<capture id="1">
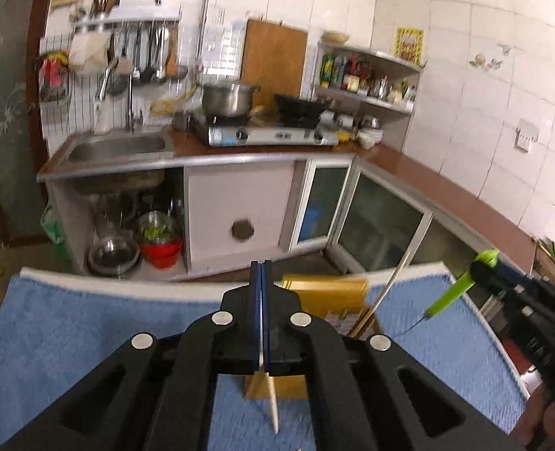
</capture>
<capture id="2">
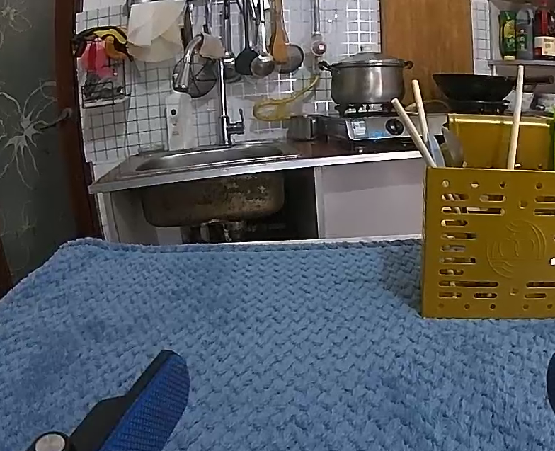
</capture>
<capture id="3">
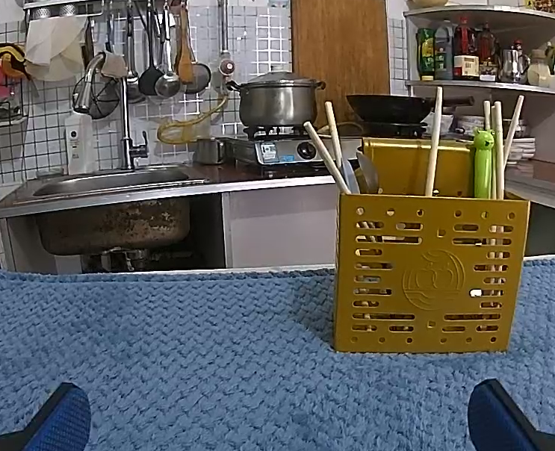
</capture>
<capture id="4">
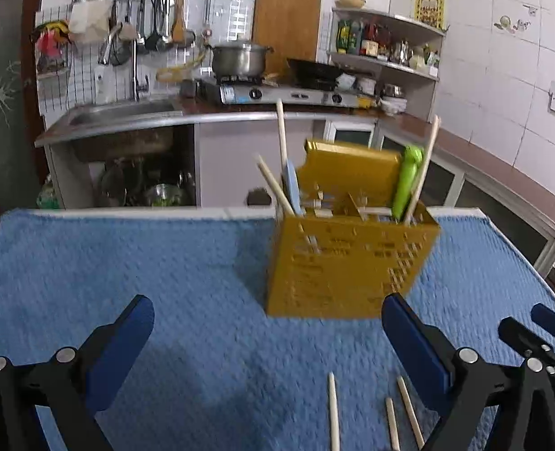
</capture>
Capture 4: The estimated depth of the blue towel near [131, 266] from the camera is 0.31 meters.
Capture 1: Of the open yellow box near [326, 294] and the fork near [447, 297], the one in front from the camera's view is the fork.
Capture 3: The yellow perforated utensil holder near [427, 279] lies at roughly 0.34 meters from the camera.
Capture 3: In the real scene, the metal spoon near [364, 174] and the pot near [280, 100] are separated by 1.03 meters, point to point.
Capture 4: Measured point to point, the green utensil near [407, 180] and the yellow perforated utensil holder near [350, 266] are 0.11 meters apart.
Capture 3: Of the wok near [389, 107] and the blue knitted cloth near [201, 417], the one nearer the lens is the blue knitted cloth.
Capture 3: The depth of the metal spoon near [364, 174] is 0.39 meters.
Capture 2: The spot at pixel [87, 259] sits 0.54 meters from the camera.
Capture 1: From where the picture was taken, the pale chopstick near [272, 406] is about 0.28 meters away.
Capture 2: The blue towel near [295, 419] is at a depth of 0.26 meters.
